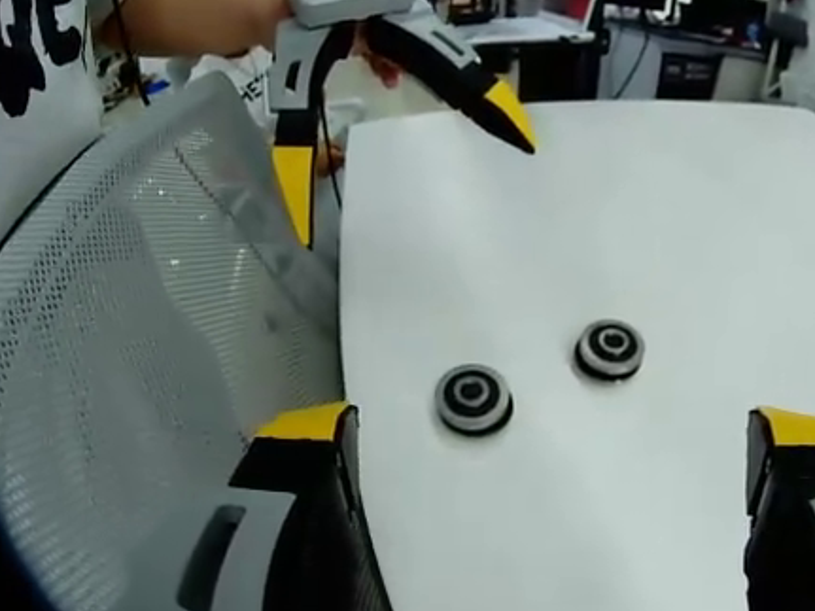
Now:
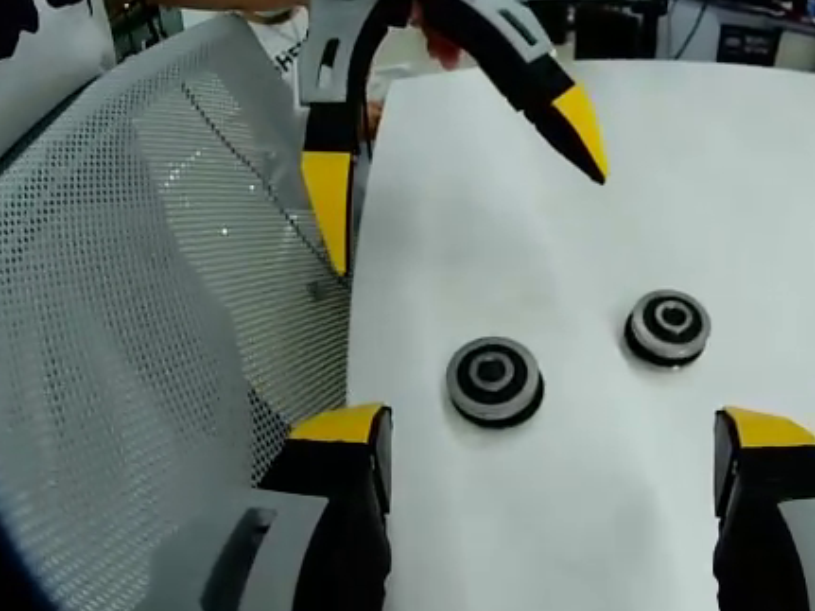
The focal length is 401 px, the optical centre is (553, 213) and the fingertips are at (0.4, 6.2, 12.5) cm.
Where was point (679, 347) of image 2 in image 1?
[620, 365]
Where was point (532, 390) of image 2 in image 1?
[504, 405]
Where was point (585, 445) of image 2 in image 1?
[548, 451]
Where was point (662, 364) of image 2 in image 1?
[607, 379]
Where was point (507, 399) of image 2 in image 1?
[485, 413]
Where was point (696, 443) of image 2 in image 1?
[642, 449]
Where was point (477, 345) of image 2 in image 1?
[459, 370]
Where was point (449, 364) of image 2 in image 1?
[436, 385]
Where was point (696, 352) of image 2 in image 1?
[634, 369]
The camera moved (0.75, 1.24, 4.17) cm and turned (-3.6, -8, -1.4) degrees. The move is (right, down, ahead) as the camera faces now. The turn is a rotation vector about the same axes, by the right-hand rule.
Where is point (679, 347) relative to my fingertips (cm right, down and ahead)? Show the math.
In image 1: (620, 365)
Lens distortion: small
With the camera's turn undone = (620, 365) rotated by (3.6, 8, 1.4) degrees = (674, 344)
Parallax in x = 674 - 679 = -5 px, too small to triangulate
Estimated depth ≈ 17.8 cm
Right of the camera ≈ 6.1 cm
Down from the camera ≈ 6.4 cm
From the fingertips = (right, down, depth) - fingertips = (6.1, 6.4, 17.8) - (0.4, 6.2, 12.5) = (5.7, 0.2, 5.3) cm
If I closed now, would that point be between the fingertips? no
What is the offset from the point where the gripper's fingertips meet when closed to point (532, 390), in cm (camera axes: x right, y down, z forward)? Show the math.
In image 1: (504, 405)
Lens distortion: too large to triangulate
Estimated depth ≈ 16.1 cm
Right of the camera ≈ -0.9 cm
Down from the camera ≈ 7.6 cm
From the fingertips = (right, down, depth) - fingertips = (-0.9, 7.6, 16.1) - (0.4, 6.2, 12.5) = (-1.3, 1.4, 3.6) cm
If I closed now, would that point be between the fingertips? no
